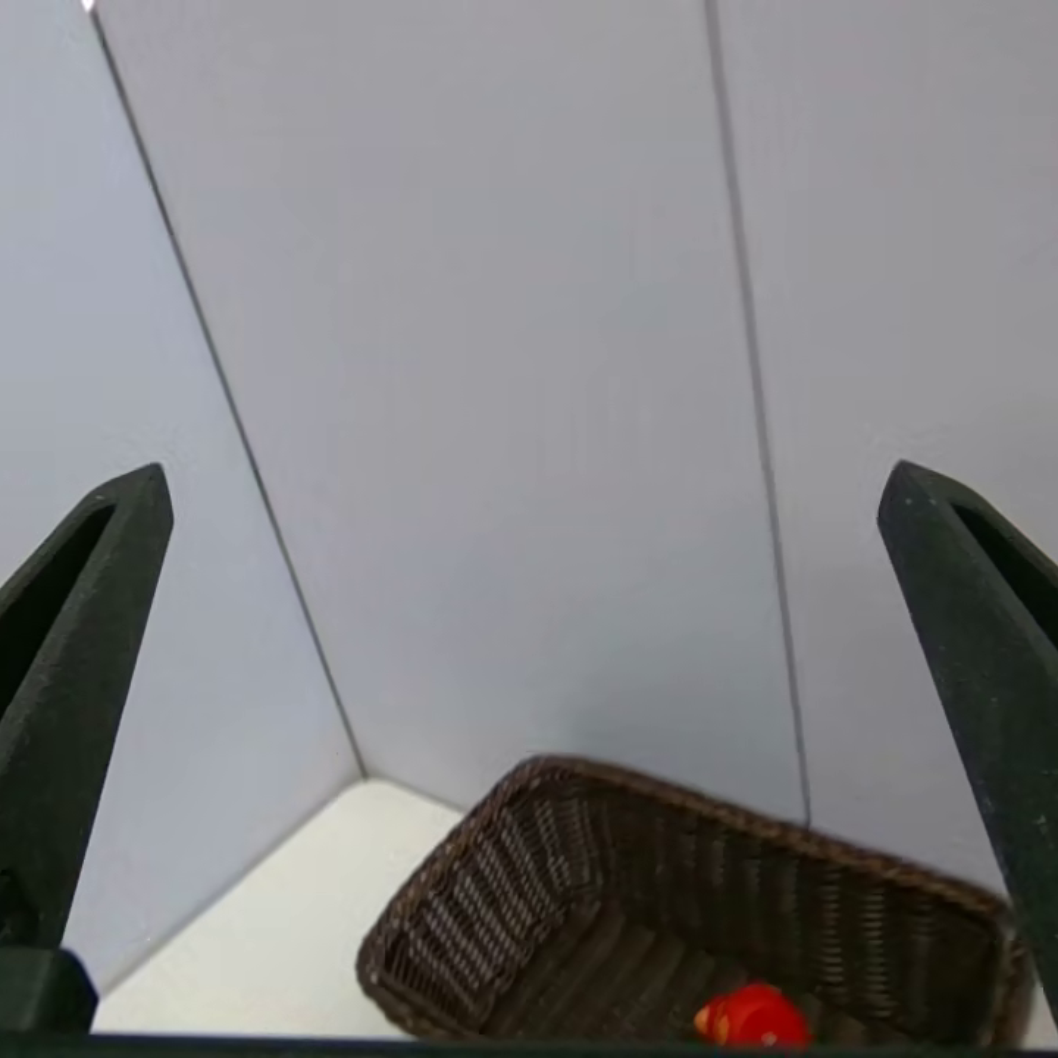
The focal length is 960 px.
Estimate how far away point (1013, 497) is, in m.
0.362
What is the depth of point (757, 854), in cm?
52.1
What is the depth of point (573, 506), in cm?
51.9
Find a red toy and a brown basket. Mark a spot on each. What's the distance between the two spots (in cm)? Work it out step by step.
Red toy: at (748, 1019), depth ≈ 47.5 cm
Brown basket: at (612, 898), depth ≈ 61.6 cm
Gap across the image ≈ 4.4 cm
Depth gap = 61.6 - 47.5 = 14.1 cm
Total distance = √(gap across the image² + depth gap²) = √(4.4² + 14.1²) = 14.8 cm
